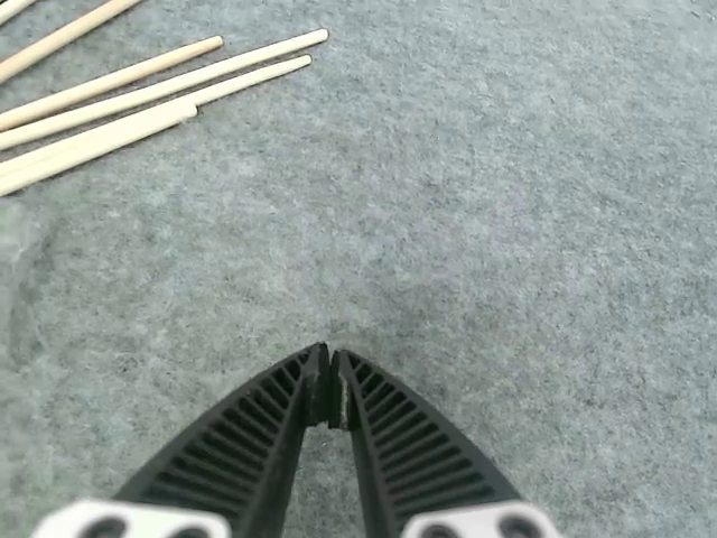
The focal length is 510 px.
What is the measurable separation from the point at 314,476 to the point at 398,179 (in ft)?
0.415

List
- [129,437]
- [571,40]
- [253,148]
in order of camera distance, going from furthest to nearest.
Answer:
[571,40] → [253,148] → [129,437]

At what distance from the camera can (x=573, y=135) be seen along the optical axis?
265 mm

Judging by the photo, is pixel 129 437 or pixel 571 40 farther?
pixel 571 40

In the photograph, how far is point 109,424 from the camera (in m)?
0.157

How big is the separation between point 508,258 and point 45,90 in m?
0.203

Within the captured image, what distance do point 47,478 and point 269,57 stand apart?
19.1 centimetres

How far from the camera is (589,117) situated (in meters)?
0.275

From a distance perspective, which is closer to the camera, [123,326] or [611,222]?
[123,326]

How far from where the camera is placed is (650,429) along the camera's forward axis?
0.199 metres

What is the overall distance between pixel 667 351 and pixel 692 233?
72 mm

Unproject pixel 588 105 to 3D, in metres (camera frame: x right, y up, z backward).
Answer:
(0.129, 0.089, -0.279)

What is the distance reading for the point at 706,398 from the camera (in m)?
0.211

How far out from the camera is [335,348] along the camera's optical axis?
183 millimetres

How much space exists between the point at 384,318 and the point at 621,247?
0.125m

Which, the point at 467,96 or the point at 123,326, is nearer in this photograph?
the point at 123,326

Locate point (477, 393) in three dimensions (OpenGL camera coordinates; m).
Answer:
(0.046, -0.047, -0.188)

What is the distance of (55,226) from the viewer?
0.592ft

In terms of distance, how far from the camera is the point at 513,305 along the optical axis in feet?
0.687

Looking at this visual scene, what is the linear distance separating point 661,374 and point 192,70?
241 mm

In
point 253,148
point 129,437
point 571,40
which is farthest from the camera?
point 571,40

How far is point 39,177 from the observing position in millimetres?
186

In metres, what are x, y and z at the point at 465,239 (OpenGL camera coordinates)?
(0.049, 0.013, -0.219)
